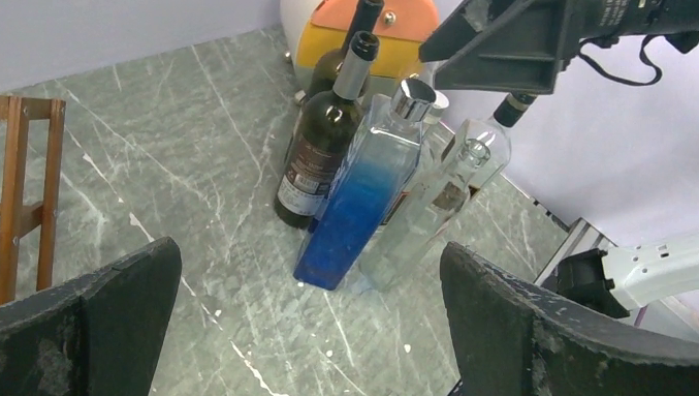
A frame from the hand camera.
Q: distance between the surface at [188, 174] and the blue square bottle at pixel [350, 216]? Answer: 286 millimeters
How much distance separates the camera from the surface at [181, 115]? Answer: 691 millimeters
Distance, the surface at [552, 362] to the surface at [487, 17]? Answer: 359 millimeters
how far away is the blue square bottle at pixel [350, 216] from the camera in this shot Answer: 469 millimeters
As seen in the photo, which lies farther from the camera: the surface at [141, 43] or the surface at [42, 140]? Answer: The surface at [141, 43]
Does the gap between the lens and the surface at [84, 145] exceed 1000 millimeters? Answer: No
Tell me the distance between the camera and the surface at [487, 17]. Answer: 380 millimeters
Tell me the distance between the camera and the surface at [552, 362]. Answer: 81 millimeters
